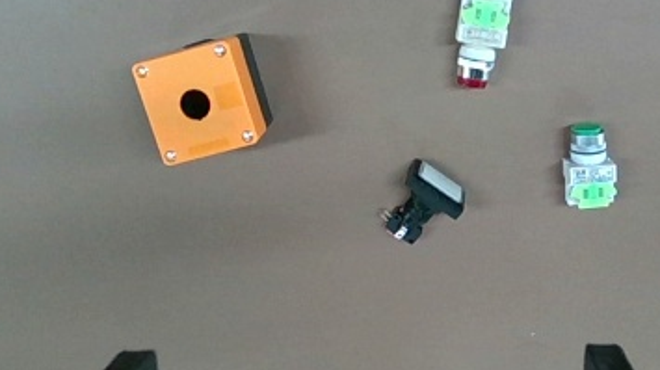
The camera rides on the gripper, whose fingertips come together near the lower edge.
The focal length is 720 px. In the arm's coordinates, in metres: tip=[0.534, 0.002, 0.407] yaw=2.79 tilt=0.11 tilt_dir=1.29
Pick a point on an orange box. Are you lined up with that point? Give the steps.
Orange box: pixel (203, 97)
Going straight down, the gripper lands at: (405, 66)
Offset right in the image ≈ -0.144 m
Offset up in the image ≈ -0.010 m
Image right, in the arm's axes = (cos(yaw), sin(yaw)) = (cos(2.79), sin(2.79)) = (-0.939, 0.344)
Image up, in the arm's axes = (-sin(yaw), cos(yaw)) = (-0.344, -0.939)
Move = offset right * image right + offset up * image up = -0.144 * (-0.939, 0.344) + (-0.010) * (-0.344, -0.939) = (0.139, -0.040) m
New position = tip + move = (0.534, 0.002) + (0.139, -0.040) = (0.673, -0.038) m
Length of the move = sqrt(0.139^2 + (-0.040)^2) = 0.145 m
Lined up (within 0.02 m)? 0.145 >= 0.02, so no
